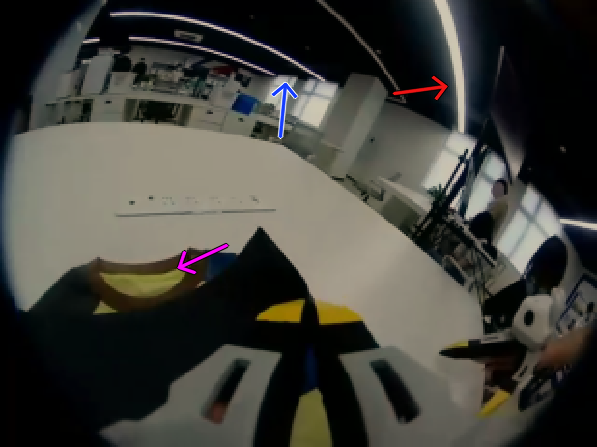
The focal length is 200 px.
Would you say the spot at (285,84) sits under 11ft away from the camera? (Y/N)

N.

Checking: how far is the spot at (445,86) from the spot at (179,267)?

Roughly 14.4ft.

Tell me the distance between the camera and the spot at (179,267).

Roughly 0.6ft.

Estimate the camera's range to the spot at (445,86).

Roughly 7.8ft.

